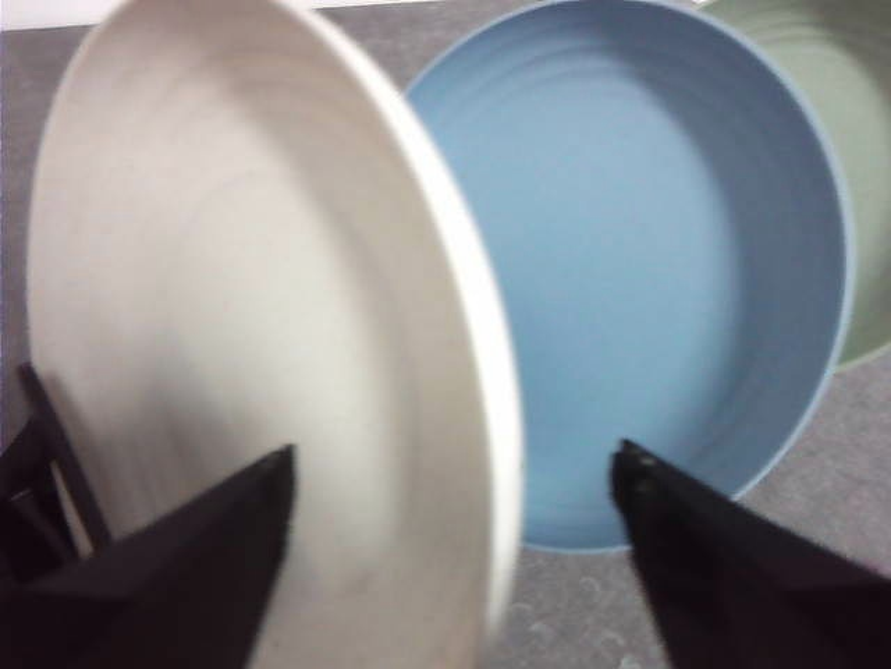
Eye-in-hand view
What's the distance between the gripper's fingertips and the blue plate at column 655, row 191? (in centimeters) Round it.
=> The blue plate at column 655, row 191 is 15 cm away.
Looking at the wrist feed, should the fingers be moved up or down to point at the pale green plate at column 830, row 45?
=> Shift up.
Which way is the pale green plate at column 830, row 45 from the fingertips, left or right, and how far? (in centimeters) Round it.
=> Close to 19 cm right.
How far does the TCP still need to travel forward to reach the level of the pale green plate at column 830, row 45? (in centimeters) Round it.
=> Close to 23 cm.
